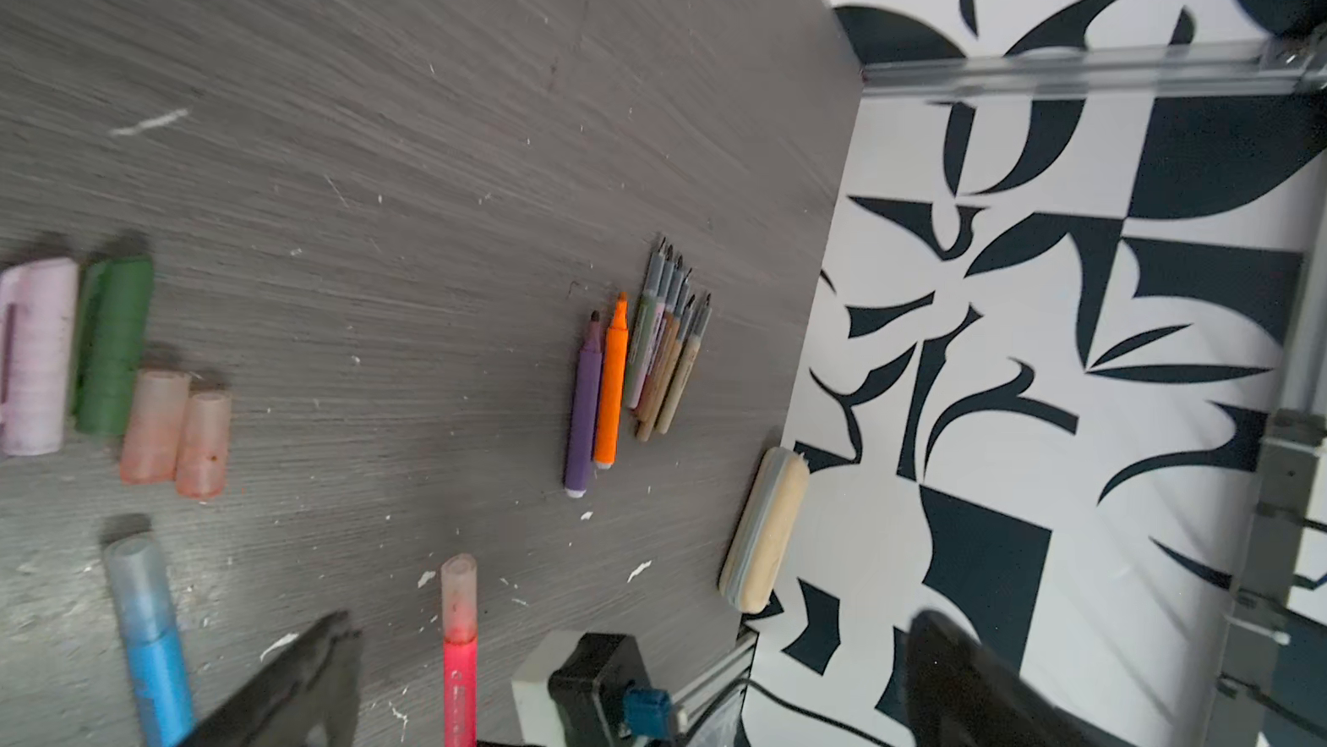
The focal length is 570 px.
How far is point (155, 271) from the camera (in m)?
0.203
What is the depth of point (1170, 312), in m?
0.590
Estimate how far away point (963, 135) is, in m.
0.724
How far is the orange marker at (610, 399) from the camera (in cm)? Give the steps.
Real span ≈ 12.2 cm
Edge pixels: (603, 469), (621, 293)
Apparent span = √((621 - 603)² + (469 - 293)²) = 177 px
Distance = focal length · real span / apparent span = 570 · 12.2 / 177 = 39.3 cm
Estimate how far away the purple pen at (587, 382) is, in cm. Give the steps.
Real span ≈ 12.2 cm
Edge pixels: (575, 497), (595, 312)
Apparent span = √((595 - 575)² + (497 - 312)²) = 186 px
Distance = focal length · real span / apparent span = 570 · 12.2 / 186 = 37.4 cm
